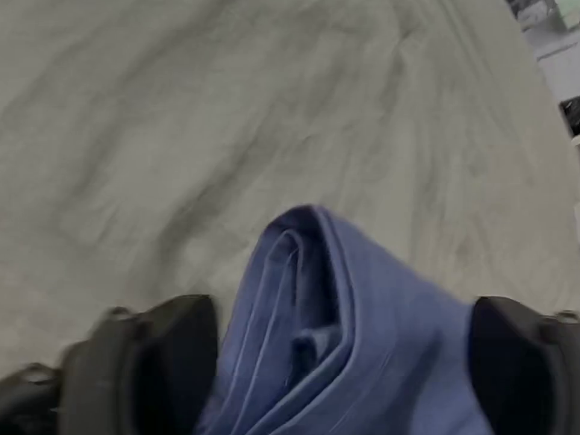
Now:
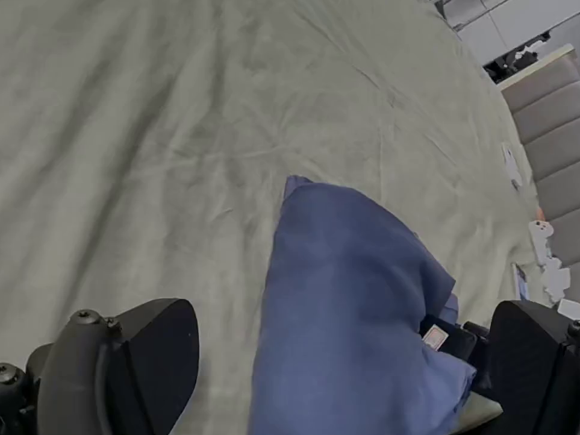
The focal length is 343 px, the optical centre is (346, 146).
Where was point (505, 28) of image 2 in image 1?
out of view
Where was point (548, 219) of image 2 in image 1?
out of view
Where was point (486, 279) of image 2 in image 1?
hidden
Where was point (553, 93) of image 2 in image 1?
out of view
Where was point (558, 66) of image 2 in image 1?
out of view
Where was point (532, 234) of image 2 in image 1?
out of view
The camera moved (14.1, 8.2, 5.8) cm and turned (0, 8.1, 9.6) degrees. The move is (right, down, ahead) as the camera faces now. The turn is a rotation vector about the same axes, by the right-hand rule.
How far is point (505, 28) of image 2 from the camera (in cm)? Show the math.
Match in image 1: out of view, so can't triangulate
Depth ≈ 296.4 cm
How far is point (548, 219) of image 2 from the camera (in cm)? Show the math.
Match in image 1: out of view, so can't triangulate
Depth ≈ 96.3 cm
